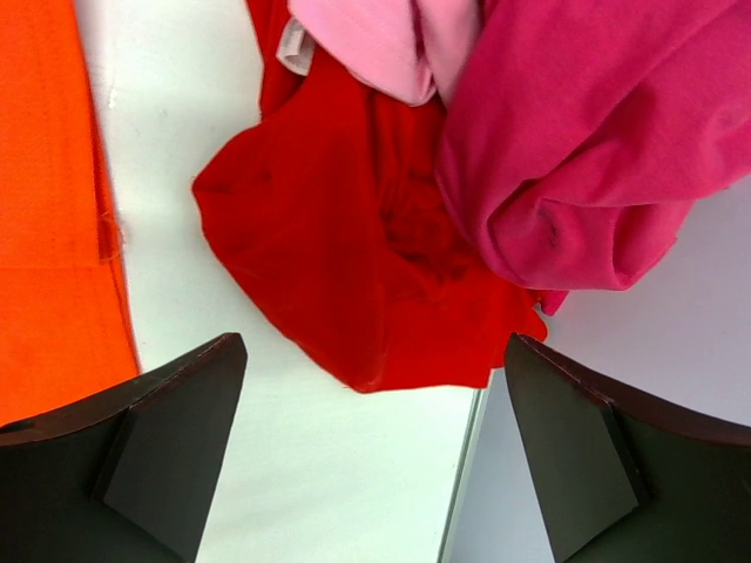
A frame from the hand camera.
Operator: Which way should the magenta t-shirt at pixel (x=587, y=141) slide to reach the farther side edge of the photo, right or left?
Robot: left
Operator: Relative to the magenta t-shirt at pixel (x=587, y=141), is the camera's pointing error a leftward one?
Robot: yes
